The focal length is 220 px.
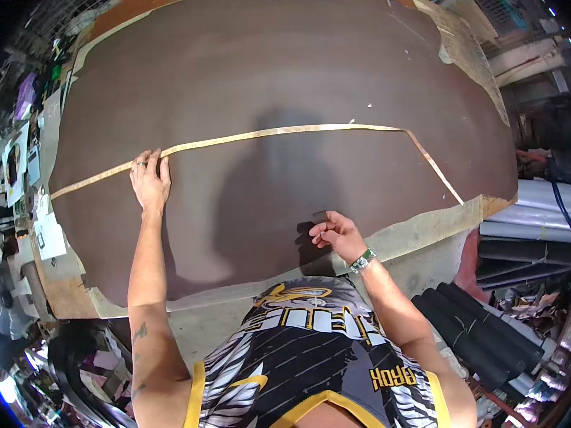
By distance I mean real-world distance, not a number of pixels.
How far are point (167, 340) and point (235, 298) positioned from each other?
291 mm

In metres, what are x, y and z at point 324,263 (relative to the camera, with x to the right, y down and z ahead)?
(0.101, 0.130, 0.557)

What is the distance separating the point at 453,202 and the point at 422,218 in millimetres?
172

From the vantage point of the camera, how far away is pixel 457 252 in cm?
166.6

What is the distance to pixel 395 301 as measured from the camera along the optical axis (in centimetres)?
36.4

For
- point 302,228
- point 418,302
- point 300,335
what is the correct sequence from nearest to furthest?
point 300,335 → point 302,228 → point 418,302

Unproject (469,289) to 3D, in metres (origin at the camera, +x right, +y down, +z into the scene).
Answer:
(2.040, 0.816, 1.682)

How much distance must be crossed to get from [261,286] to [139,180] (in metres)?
0.39

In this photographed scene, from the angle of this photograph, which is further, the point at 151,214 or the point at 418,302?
the point at 418,302

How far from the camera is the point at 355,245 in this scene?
1.321 feet

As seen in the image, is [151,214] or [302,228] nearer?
[151,214]

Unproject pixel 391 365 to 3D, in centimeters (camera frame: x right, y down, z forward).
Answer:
(12.2, 17.5, 18.6)

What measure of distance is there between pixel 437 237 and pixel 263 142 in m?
0.63

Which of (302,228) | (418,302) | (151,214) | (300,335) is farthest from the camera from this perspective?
(418,302)

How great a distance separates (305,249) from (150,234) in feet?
1.22

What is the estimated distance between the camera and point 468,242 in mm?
1697

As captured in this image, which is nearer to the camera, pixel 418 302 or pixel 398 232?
pixel 398 232

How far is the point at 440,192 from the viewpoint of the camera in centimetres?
59.8

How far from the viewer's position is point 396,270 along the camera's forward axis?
4.963 feet

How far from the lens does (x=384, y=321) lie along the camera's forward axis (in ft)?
1.21

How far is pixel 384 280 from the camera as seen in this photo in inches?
15.08

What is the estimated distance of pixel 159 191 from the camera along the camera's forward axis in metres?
0.43

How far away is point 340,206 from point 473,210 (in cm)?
61.5
